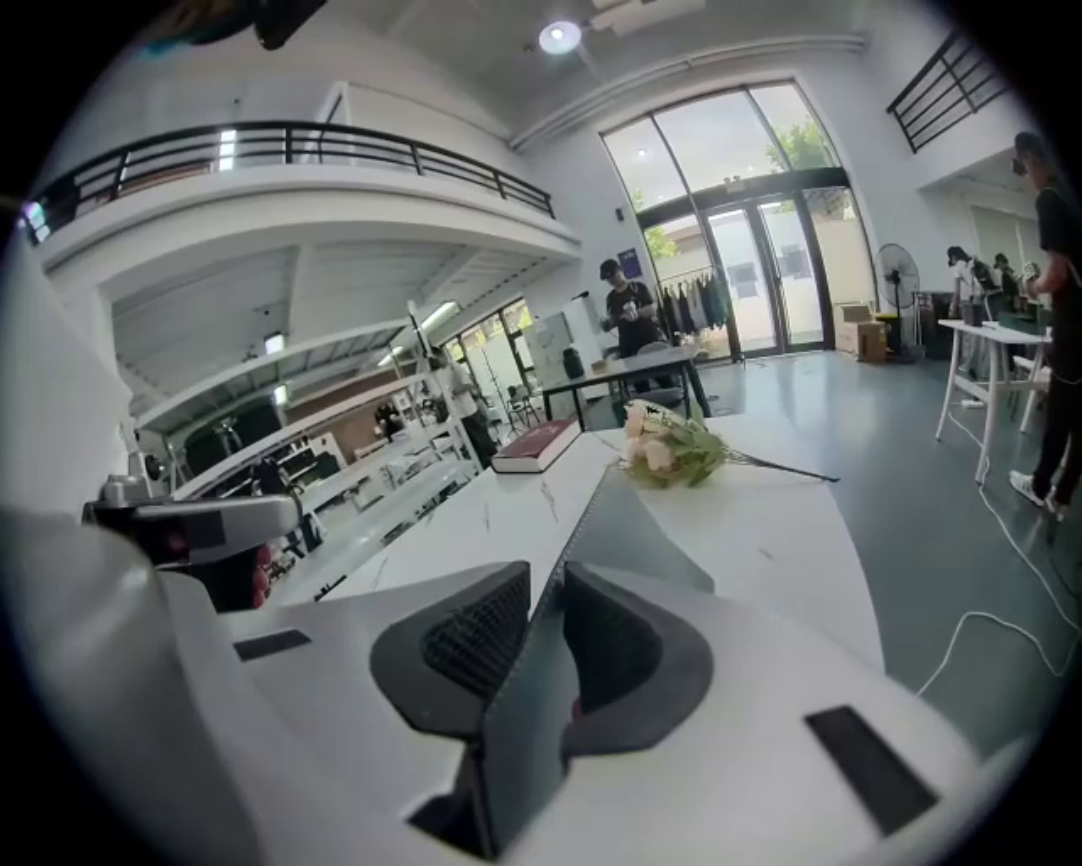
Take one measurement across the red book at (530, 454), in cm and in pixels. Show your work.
Real size ≈ 23.7 cm
Endpoints: (504, 473), (577, 421)
Size in pixels = √((577 − 504)² + (473 − 421)²) = 90 px
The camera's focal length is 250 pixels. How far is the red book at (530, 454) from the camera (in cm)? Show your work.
Distance from the camera = focal length × real size / size in pixels = 250 × 23.7 / 90 = 65.8 cm
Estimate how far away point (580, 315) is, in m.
4.05
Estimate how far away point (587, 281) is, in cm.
400.3
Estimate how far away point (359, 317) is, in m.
3.23
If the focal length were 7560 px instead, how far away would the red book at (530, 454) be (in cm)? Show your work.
Distance from the camera = focal length × real size / size in pixels = 7560 × 23.7 / 90 = 1990.8 cm
